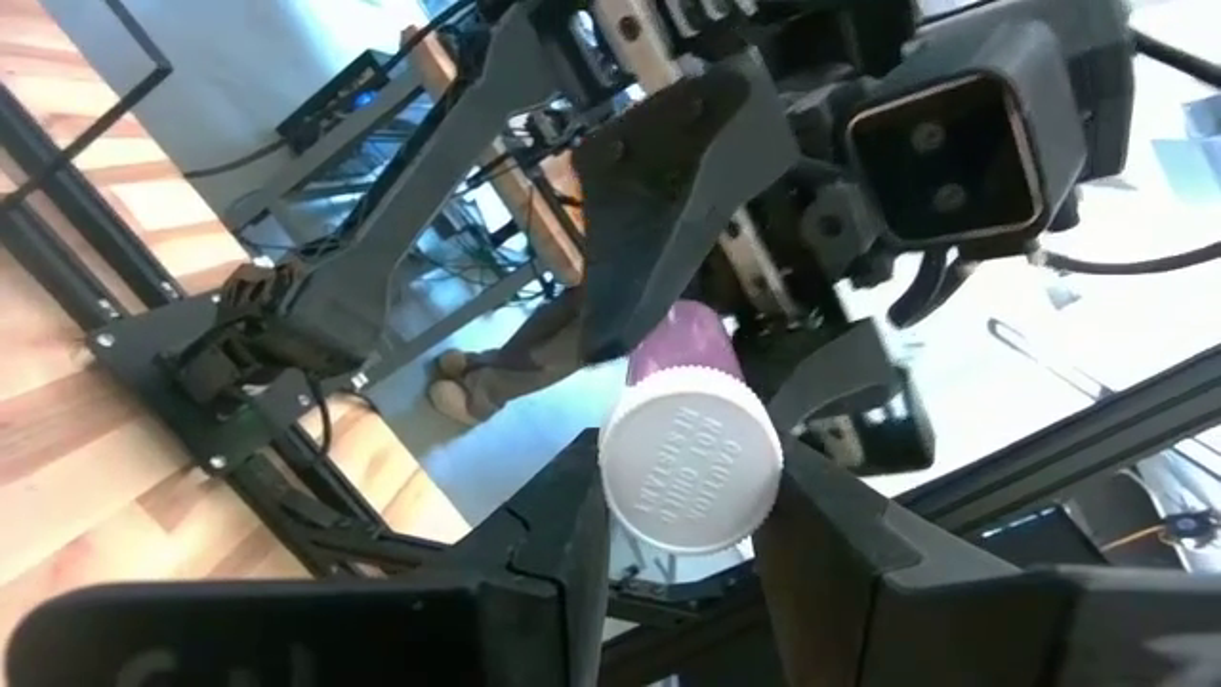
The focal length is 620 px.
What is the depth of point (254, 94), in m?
2.21
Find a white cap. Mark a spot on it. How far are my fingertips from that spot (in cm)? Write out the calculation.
Where the fingertips would meet: pixel (674, 458), depth ~ 11.0 cm
White cap: pixel (689, 441), depth ~ 8.4 cm
Forward = object depth - fingertip depth = 8.4 - 11.0 = -2.6 cm
Right of the fingertips ~ 0.0 cm
Down from the fingertips ~ -0.7 cm
Distance = sqrt(forward**2 + right**2 + down**2) = sqrt((-2.6)**2 + 0.0**2 + (-0.7)**2) = 2.7 cm
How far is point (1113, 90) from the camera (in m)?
0.19
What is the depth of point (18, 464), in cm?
35.0
